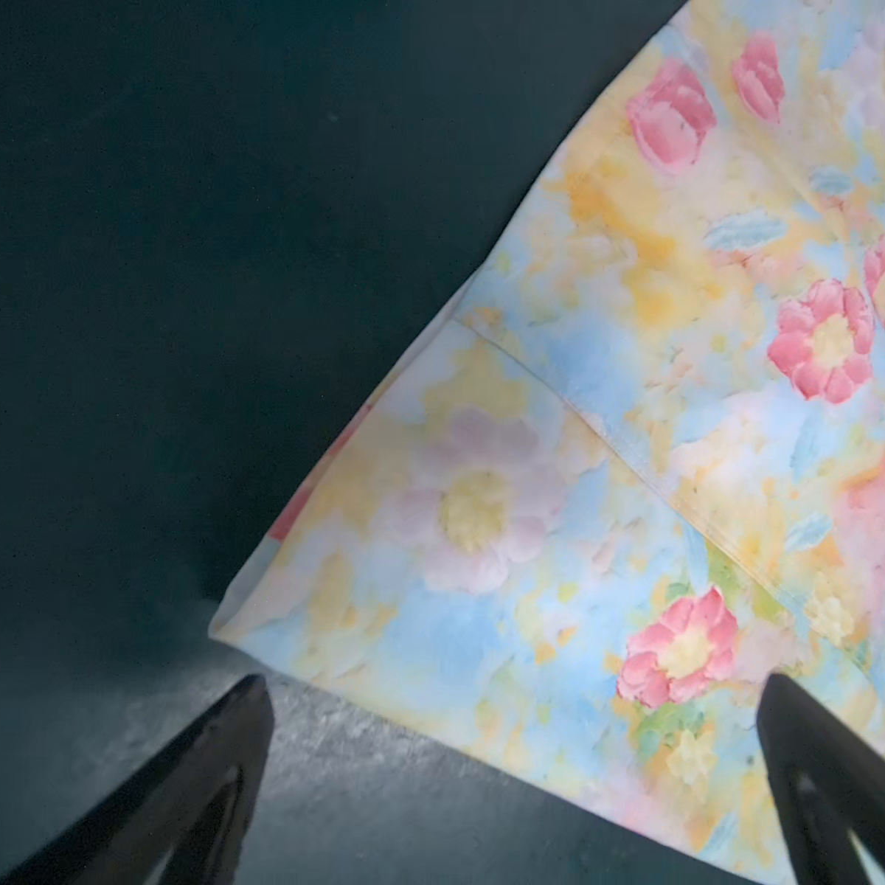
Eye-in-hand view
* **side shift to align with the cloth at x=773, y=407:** Right 9.8 cm.
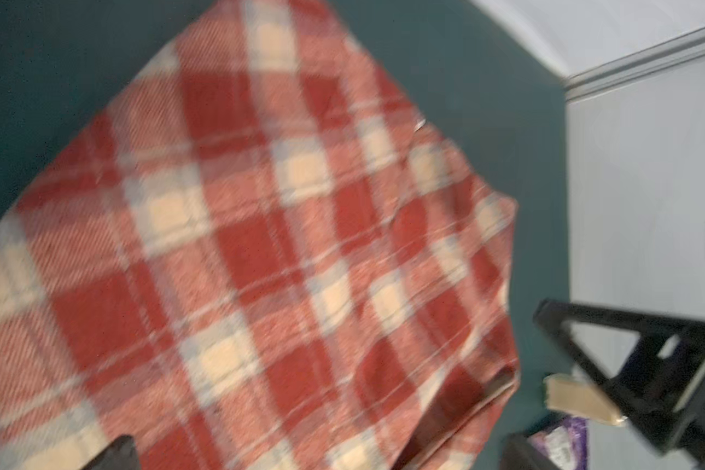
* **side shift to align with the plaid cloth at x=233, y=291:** Left 5.2 cm.
